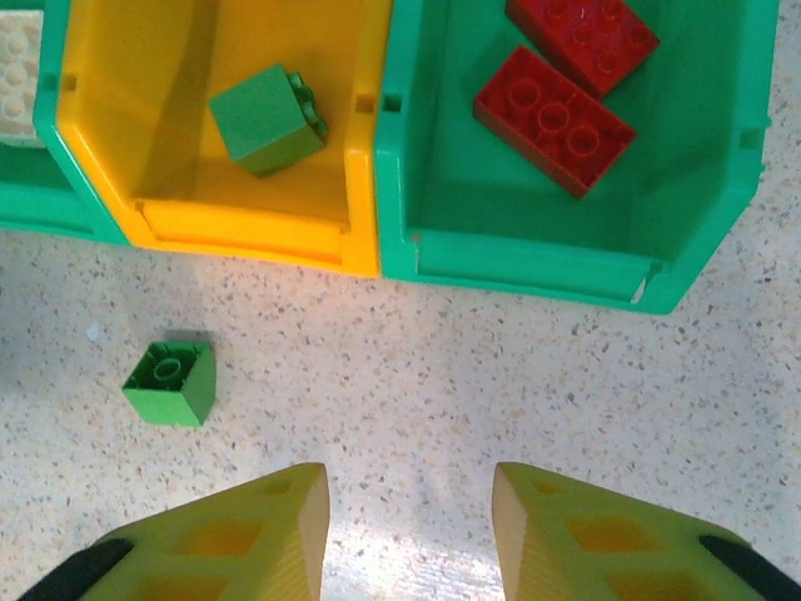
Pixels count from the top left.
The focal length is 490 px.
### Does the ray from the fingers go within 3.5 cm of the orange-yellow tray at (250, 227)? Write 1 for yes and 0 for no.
0

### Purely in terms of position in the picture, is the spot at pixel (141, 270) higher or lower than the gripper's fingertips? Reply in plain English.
The spot at pixel (141, 270) is higher in the picture.

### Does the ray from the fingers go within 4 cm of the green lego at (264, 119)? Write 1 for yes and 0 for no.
0

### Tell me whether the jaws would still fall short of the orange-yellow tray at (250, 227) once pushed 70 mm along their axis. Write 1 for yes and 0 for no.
1

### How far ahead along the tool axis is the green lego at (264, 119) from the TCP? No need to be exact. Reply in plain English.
The fingertips would draw even with the green lego at (264, 119) after a forward move of 16 cm.

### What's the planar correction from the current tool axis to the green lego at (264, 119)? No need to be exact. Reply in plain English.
To center the green lego at (264, 119) on the tool axis, the gripper moves 6 cm to the left and 5 cm up.

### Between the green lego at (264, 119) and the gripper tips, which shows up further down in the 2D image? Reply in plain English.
In the 2D image, the gripper tips appear further down.

